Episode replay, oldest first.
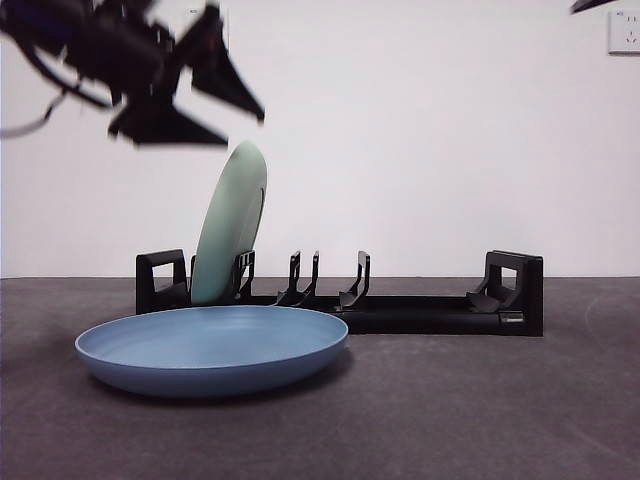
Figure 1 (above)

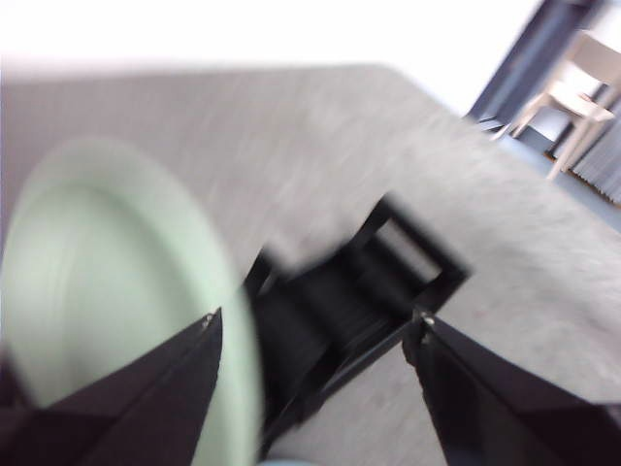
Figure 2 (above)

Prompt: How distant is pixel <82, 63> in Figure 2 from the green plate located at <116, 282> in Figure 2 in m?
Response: Around 0.445 m, point to point.

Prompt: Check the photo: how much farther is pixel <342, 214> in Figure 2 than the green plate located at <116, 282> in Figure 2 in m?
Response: 0.287 m.

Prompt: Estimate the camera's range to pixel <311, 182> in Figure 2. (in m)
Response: It's about 0.551 m away.

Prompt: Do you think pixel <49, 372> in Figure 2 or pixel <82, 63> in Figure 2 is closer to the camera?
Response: The closer one is pixel <49, 372> in Figure 2.

